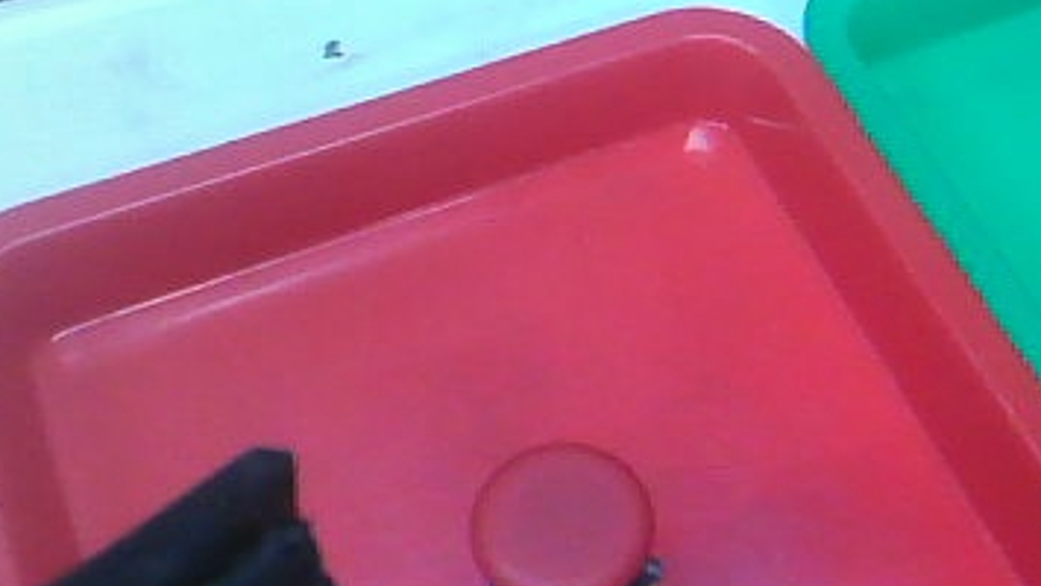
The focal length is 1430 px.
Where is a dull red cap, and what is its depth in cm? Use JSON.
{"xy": [564, 514], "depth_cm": 29.9}
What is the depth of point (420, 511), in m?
0.377
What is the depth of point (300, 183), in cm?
40.8
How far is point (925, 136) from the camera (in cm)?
46.9
